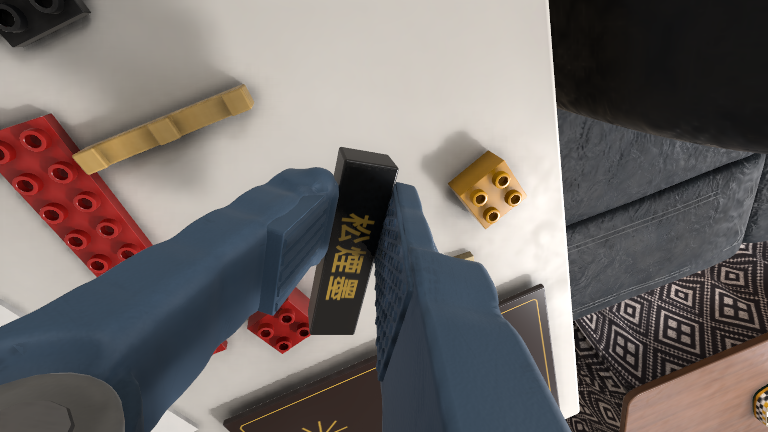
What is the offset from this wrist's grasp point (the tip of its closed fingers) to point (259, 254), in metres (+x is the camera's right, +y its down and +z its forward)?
(-0.030, 0.010, -0.055)

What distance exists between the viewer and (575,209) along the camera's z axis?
705 millimetres

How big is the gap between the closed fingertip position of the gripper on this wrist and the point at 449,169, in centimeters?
8.6

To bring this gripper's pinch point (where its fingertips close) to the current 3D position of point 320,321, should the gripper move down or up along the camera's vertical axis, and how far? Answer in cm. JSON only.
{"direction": "down", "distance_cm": 4.4}

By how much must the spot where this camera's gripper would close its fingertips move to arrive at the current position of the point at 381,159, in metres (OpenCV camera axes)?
(0.000, -0.021, -0.015)

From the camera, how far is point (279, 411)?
0.265 metres

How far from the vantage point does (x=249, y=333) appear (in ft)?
0.783

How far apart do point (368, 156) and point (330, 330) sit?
7.7cm

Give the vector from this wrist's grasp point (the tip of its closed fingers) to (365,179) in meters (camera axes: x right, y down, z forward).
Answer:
(-0.005, -0.013, -0.020)

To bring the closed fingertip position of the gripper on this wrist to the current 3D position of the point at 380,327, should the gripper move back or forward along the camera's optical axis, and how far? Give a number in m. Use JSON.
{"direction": "back", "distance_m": 0.047}

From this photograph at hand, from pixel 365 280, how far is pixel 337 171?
4.6cm

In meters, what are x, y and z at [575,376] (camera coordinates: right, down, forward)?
(0.192, 0.161, 0.354)

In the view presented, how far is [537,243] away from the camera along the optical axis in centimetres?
25.9

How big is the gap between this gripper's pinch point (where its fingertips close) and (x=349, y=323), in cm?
4.9

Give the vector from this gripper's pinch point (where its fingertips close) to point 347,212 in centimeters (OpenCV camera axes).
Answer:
(-1.2, -0.1, -1.6)

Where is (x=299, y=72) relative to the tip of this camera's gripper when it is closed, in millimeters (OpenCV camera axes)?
(-40, -70, 27)

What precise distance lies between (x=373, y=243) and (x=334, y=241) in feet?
0.050

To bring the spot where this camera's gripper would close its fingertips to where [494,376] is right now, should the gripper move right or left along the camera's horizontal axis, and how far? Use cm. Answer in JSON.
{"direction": "right", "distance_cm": 1.9}

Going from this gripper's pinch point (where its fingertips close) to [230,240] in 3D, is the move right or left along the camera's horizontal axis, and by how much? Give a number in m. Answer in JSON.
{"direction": "left", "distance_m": 0.033}

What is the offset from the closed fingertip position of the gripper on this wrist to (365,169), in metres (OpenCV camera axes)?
(-0.005, -0.016, -0.022)
